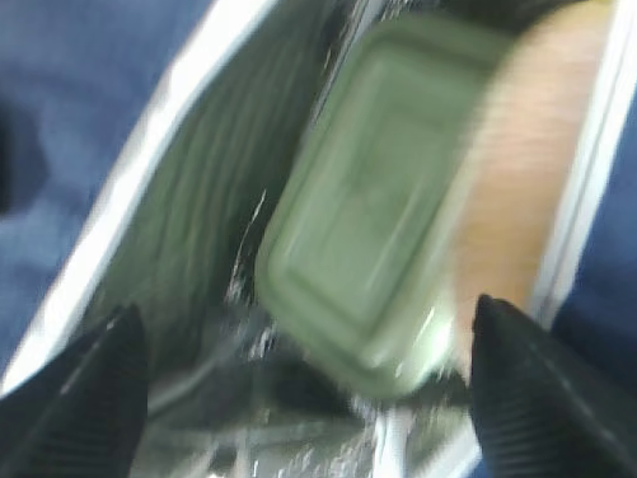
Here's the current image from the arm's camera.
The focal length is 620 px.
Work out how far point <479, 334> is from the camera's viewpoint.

about 4.5 in

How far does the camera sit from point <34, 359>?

about 5.4 in

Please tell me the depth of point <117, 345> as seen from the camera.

about 4.0 in

